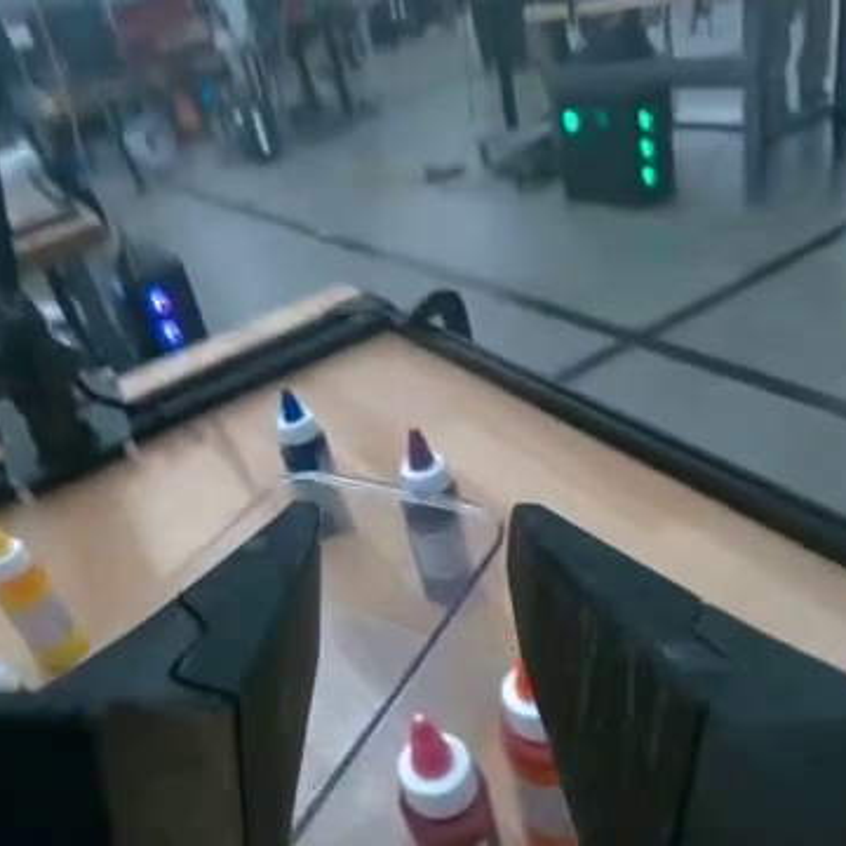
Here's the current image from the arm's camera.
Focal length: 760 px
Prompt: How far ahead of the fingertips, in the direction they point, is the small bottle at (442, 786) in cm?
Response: 11.1 cm

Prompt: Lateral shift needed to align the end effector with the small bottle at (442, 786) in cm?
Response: right: 2.3 cm

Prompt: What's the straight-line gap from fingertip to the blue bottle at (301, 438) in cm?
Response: 42.7 cm

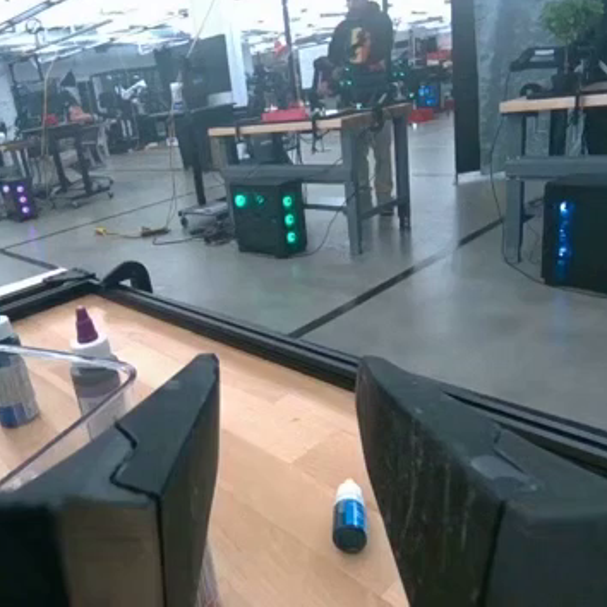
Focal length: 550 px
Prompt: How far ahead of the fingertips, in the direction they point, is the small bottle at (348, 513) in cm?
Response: 15.0 cm

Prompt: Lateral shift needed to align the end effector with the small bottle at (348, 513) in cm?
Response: right: 5.5 cm

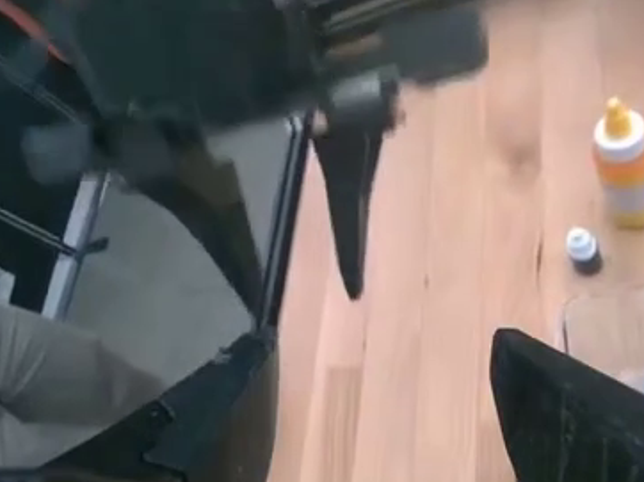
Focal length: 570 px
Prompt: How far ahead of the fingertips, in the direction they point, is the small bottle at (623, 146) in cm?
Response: 23.4 cm

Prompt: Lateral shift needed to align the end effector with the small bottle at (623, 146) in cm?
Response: right: 15.6 cm

